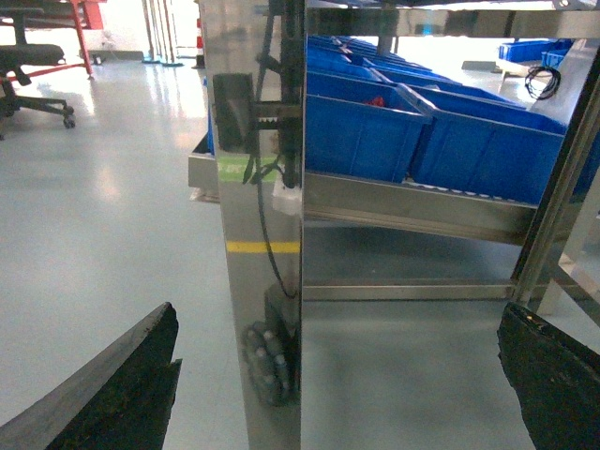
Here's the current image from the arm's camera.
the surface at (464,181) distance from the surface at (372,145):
24.8 centimeters.
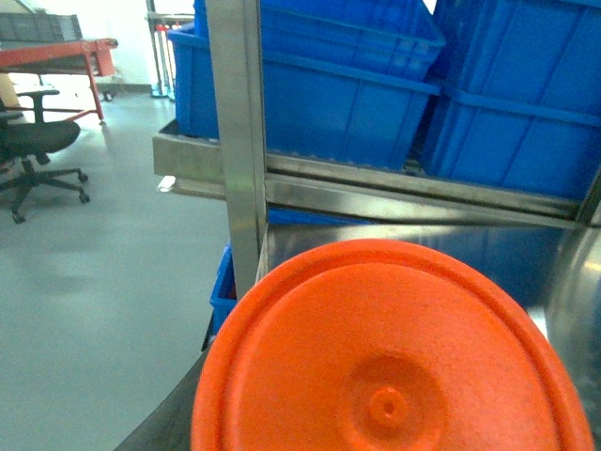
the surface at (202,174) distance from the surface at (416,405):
62.5 centimeters.
